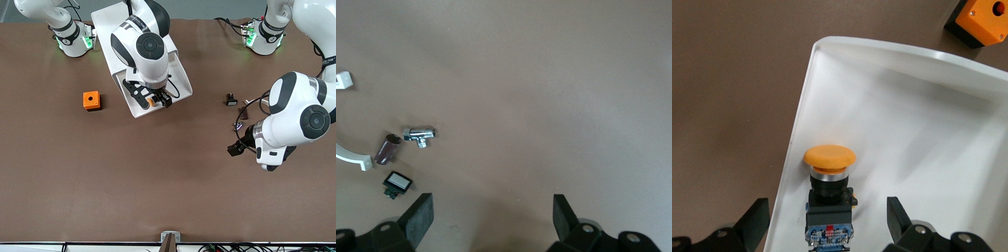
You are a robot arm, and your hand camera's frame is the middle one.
Please report the up or down distance, in the wrist camera image, between the gripper's pointing line and the chrome fitting seen at [419, 135]. Report lengths in m.

The chrome fitting seen at [419, 135] is 0.027 metres up.

Relative to my fingertips, how far to the side is the dark cylinder seen at [386, 149] (m)?

It's 0.225 metres to the left.

Q: lateral offset of the chrome fitting seen at [419, 135] from the end effector's fingertips. Report lengths in m.

About 0.159 metres to the left.

